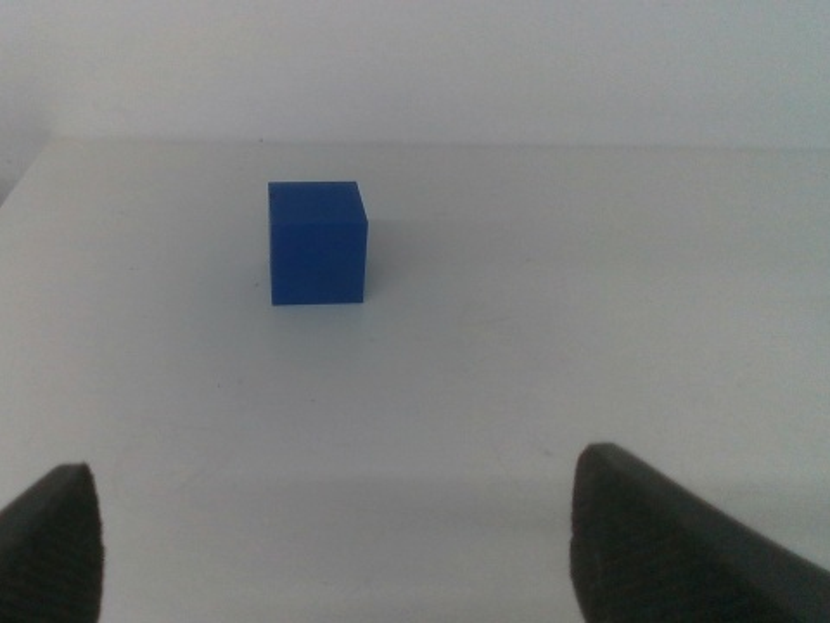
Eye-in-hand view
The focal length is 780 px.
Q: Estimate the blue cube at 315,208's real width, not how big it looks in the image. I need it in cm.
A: Maybe 5.0 cm.
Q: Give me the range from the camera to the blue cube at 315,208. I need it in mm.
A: It's about 416 mm away.
